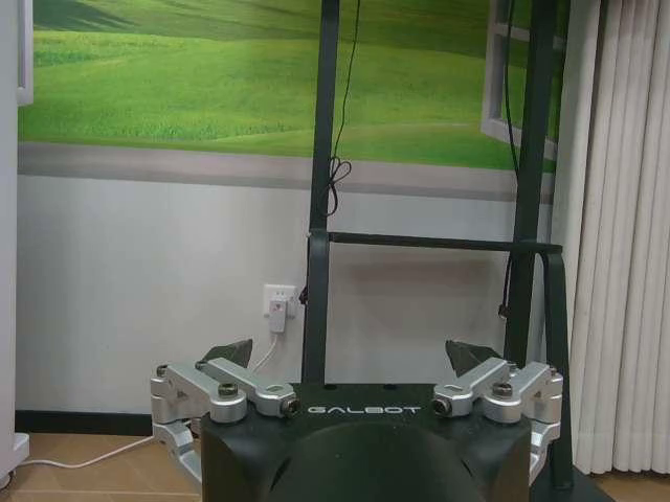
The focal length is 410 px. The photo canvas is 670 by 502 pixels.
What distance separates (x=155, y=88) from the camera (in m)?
1.045

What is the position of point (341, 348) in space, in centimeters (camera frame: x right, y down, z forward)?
(3.4, 25.9, 112.2)

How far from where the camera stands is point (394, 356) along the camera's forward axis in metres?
1.131

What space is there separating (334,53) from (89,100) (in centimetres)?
63.9

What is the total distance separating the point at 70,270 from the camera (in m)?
1.071

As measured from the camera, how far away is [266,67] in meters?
1.054

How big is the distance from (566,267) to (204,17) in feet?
3.635

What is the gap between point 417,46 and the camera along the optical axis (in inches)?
42.05

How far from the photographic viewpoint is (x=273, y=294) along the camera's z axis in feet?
3.588

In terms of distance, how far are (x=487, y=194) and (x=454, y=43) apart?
0.408 metres

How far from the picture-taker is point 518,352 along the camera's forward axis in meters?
1.019

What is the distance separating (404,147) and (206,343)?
0.745 metres

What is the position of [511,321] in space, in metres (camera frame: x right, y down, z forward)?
(0.461, 0.170, 1.031)

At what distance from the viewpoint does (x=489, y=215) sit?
1114mm

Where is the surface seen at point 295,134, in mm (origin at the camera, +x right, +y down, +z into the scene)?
(-88, -315, 1071)

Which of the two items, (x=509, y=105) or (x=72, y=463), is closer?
(x=72, y=463)

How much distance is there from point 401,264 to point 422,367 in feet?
0.976

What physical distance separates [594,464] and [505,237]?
605 millimetres

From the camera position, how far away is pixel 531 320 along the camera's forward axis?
3.658 feet
